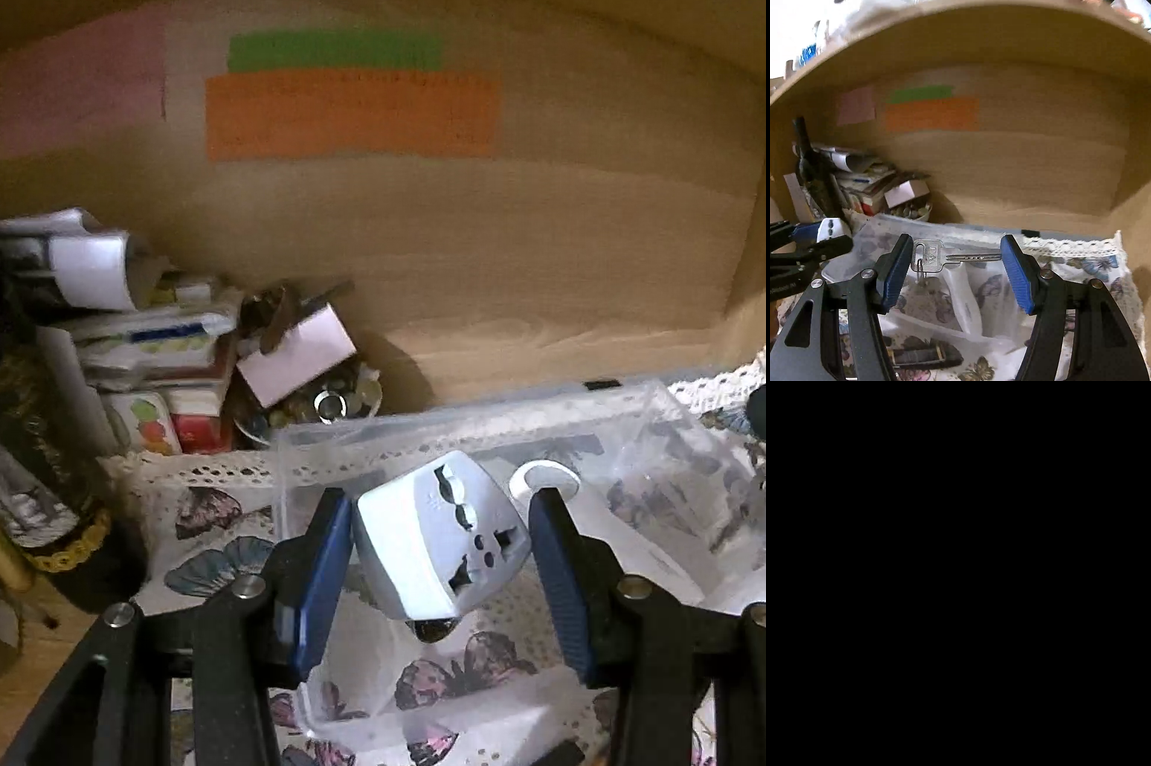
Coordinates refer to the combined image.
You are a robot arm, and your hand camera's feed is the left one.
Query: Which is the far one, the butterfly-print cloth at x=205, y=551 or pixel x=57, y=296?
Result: butterfly-print cloth at x=205, y=551
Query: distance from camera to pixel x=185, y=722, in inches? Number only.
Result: 6.4
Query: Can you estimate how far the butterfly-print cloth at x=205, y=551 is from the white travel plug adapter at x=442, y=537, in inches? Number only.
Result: 7.8
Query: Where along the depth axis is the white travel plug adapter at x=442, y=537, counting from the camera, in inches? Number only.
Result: 4.0
